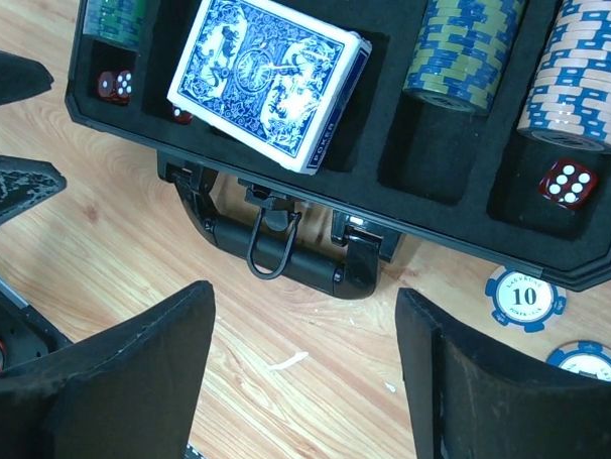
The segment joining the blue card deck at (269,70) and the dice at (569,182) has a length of 14.2 centimeters.
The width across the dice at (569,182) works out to 1.8 centimeters.
